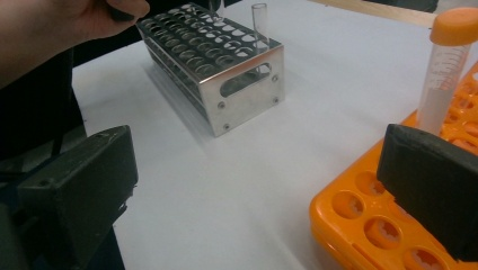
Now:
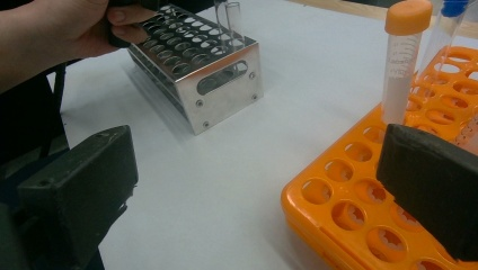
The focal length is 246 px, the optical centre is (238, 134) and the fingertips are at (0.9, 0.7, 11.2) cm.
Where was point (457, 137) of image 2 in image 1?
out of view
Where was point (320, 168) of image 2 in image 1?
[351, 180]
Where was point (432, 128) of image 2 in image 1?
[467, 141]
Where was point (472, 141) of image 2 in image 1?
out of view
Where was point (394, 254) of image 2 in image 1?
out of view
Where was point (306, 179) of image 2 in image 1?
[336, 191]
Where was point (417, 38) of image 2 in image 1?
[465, 49]
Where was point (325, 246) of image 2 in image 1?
[356, 263]
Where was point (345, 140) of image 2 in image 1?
[376, 151]
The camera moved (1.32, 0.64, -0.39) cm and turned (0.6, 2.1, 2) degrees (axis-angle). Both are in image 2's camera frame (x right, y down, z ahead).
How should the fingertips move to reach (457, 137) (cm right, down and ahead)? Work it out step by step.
Match in image 1: out of view, so can't triangulate
Depth ~ 15.6 cm
Right of the camera = (x - centre x) * depth / focal length = (457 - 238) * 15.6 / 246 = 13.9 cm
Down from the camera = (y - centre y) * depth / focal length = (137 - 134) * 15.6 / 246 = 0.2 cm
Offset = (right, down, depth) - fingertips = (13.9, 0.2, 15.6) - (0.9, 0.7, 11.2) = (13.0, -0.5, 4.4) cm
Between the fingers? no
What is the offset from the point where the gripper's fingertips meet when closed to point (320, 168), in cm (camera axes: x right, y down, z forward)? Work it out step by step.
Match in image 1: (351, 180)
Lens distortion: small
With the camera's turn undone = (351, 180) rotated by (-0.6, -2.1, -2) degrees = (342, 178)
Parallax in x = 342 - 320 = 22 px
Pixels from centre = 342 - 238 = 104 px
Depth = (focal length * move right - pixels from centre * move ahead) / parallax = (246 * 1.32 - 104 * (-0.39)) / 22 = (324.72 - (-40.56)) / 22 = 365.28 / 22 = 16.6 cm
Right of the camera = (x - centre x) * depth / focal length = (320 - 238) * 16.6 / 246 = 5.5 cm
Down from the camera = (y - centre y) * depth / focal length = (168 - 134) * 16.6 / 246 = 2.3 cm
Offset = (right, down, depth) - fingertips = (5.5, 2.3, 16.6) - (0.9, 0.7, 11.2) = (4.6, 1.6, 5.4) cm
Between the fingers? no
